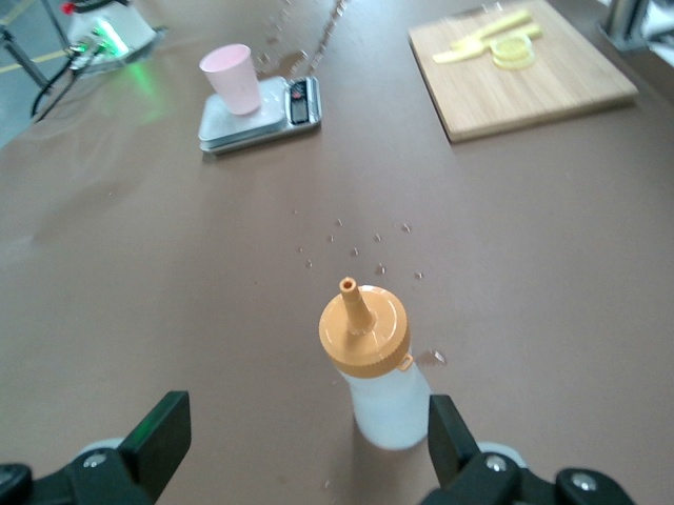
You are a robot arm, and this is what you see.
the pink cup located at (228, 67) broader than 30 millimeters
Answer in JSON.
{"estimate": true}
The ribbed orange nozzle cap located at (363, 331) width (millimetres)? Answer in JSON.
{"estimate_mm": 53}
Depth to the scale located at (289, 110), please. Use millimetres. Answer in JSON.
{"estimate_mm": 658}
